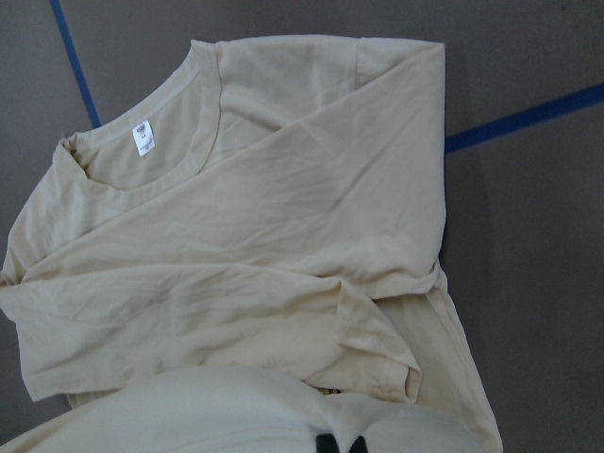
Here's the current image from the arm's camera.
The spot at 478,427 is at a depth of 30 cm.
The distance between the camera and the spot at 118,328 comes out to 42 cm.
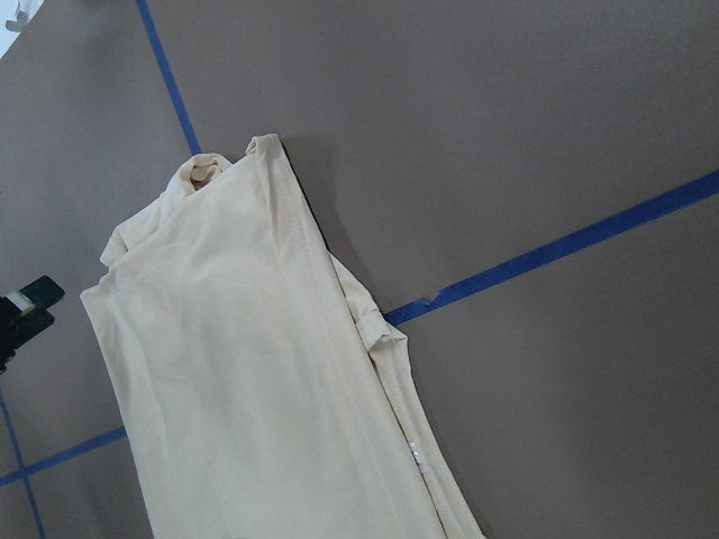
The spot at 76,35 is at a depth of 47 cm.
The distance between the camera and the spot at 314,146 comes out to 35 cm.
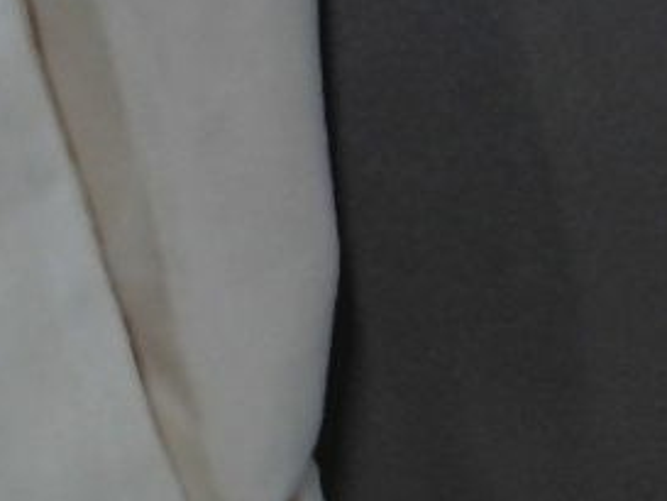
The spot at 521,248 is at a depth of 15 cm.
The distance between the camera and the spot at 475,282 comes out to 15 cm.
